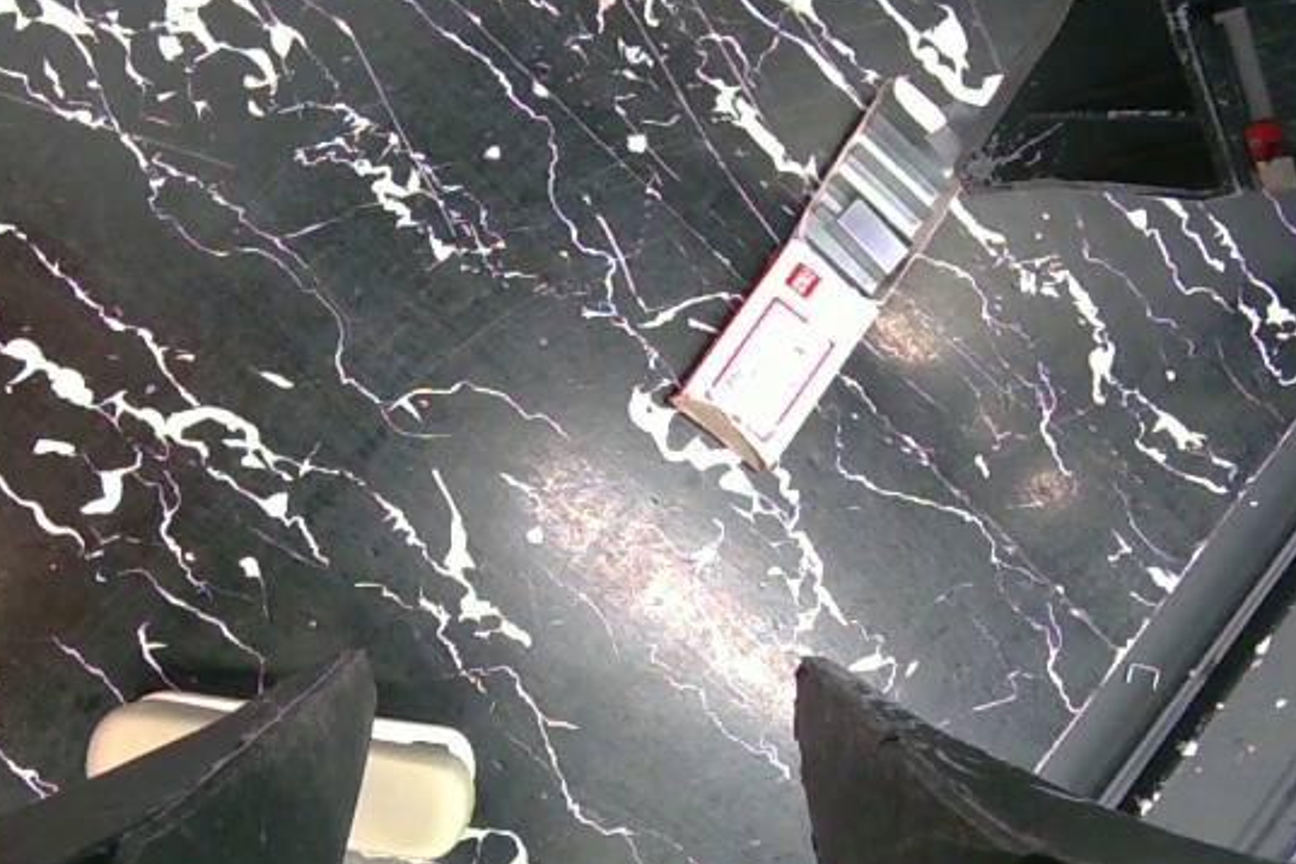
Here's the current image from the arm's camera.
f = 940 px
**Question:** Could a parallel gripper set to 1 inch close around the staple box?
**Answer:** No

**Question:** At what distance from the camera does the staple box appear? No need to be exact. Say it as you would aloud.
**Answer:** Twelve inches

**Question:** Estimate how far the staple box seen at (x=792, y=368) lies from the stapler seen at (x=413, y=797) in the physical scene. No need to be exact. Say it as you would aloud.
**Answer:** Seven inches

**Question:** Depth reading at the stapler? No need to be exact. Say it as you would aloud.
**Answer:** Ten inches

